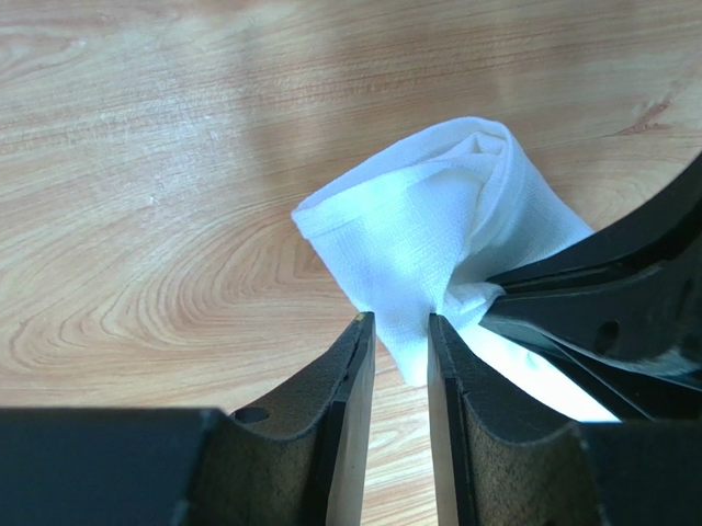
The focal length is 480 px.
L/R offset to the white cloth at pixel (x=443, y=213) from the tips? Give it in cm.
Right: 1.3cm

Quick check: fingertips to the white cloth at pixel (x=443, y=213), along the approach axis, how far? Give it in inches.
1.0in

